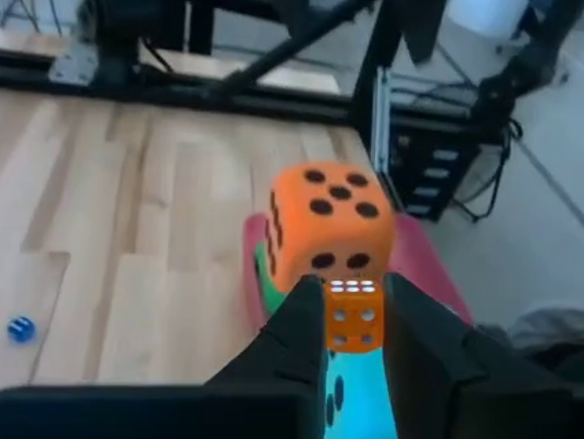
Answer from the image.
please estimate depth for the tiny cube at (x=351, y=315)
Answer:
9.5 centimetres
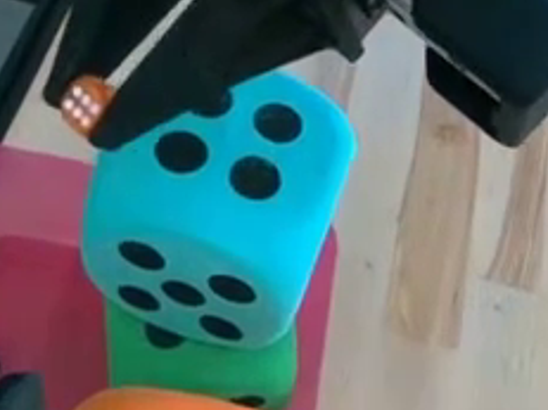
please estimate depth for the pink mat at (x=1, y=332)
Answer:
37.5 centimetres
